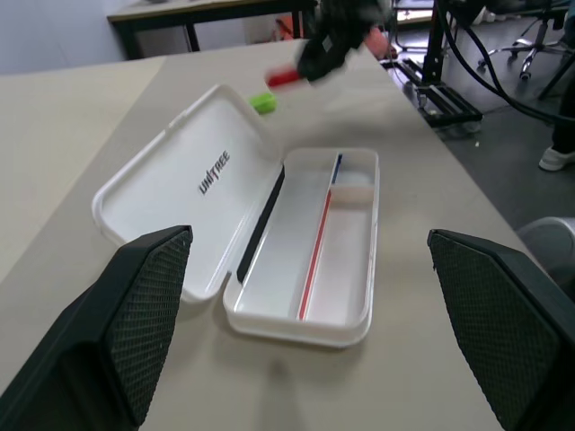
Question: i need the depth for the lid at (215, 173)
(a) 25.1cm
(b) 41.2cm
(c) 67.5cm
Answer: a

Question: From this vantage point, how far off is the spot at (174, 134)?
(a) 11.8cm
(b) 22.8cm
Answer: b

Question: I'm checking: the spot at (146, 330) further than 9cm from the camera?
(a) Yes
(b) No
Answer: b

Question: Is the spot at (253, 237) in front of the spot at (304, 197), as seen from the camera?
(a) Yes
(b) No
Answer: a

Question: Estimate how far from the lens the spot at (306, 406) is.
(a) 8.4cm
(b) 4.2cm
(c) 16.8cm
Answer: c

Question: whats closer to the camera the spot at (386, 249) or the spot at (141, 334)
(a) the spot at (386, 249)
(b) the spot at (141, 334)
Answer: b

